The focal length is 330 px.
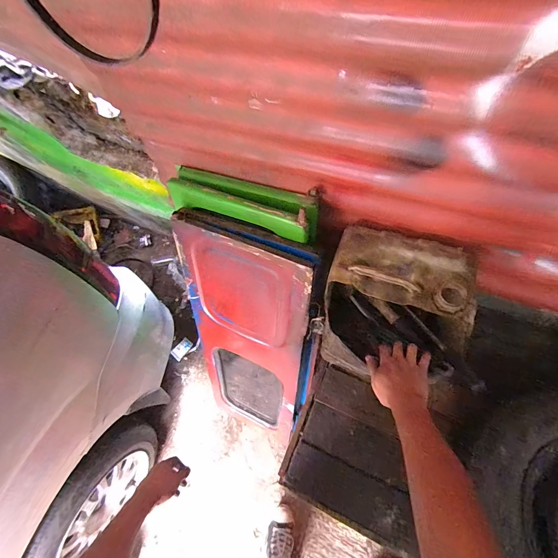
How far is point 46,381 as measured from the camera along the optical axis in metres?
0.810

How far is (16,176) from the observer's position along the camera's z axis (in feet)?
5.702

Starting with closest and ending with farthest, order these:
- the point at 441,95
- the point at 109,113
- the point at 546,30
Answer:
the point at 546,30
the point at 441,95
the point at 109,113

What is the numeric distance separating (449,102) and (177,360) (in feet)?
4.936

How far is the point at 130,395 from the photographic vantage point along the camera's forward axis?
111.7 cm

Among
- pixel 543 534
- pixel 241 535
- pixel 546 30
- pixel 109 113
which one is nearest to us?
pixel 546 30

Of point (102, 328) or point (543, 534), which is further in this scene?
point (102, 328)

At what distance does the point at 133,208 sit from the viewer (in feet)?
5.745

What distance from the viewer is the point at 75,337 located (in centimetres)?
85.7

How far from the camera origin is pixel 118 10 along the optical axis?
49.1 centimetres

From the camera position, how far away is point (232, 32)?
46.4 cm

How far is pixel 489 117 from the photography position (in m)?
0.440

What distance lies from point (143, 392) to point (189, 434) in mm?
431

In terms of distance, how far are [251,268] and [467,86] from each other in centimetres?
49.1

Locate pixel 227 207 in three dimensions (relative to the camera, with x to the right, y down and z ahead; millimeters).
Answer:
(-119, -165, 745)

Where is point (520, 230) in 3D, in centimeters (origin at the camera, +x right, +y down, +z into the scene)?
(47.5, -9.5, 64.2)

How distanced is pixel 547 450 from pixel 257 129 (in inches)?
32.47

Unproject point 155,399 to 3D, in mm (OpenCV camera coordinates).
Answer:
(-480, 471, 1269)

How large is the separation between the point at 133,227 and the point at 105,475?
1.305m

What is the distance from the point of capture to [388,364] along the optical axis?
24.71 inches

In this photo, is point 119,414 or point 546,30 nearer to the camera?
point 546,30

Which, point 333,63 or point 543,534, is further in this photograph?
point 543,534

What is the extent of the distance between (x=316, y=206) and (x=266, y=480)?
1180 mm
